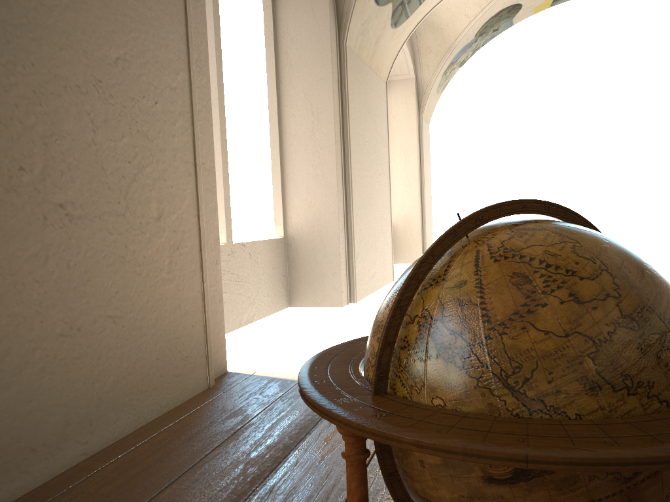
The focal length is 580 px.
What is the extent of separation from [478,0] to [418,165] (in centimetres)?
446

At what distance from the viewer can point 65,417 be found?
11.2 feet

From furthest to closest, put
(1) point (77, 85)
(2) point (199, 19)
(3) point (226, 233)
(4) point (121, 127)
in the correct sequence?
(3) point (226, 233) → (2) point (199, 19) → (4) point (121, 127) → (1) point (77, 85)

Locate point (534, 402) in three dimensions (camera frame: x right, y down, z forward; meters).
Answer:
(0.42, 0.29, 1.21)

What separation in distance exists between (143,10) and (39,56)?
1.19m

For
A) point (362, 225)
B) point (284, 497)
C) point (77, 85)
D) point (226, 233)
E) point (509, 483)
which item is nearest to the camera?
point (509, 483)

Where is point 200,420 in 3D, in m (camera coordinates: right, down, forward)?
(-0.97, 1.14, 4.18)

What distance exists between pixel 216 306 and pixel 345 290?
4197 millimetres

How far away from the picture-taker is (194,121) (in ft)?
15.9

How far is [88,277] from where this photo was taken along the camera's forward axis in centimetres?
363

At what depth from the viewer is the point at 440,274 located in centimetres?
144

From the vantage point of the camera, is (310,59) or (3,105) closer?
(3,105)

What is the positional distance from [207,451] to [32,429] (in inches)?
39.5

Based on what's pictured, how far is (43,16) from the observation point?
3326mm

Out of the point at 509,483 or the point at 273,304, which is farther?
the point at 273,304

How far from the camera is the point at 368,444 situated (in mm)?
3610

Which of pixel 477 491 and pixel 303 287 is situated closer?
pixel 477 491

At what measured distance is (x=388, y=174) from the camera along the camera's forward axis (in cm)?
1221

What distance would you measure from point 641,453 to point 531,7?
58.4 ft

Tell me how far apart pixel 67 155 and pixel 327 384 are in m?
2.71

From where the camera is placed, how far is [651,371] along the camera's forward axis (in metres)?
1.22

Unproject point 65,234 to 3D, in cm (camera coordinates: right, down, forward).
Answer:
(-160, -17, 346)

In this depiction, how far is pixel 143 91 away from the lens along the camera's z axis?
4.21m
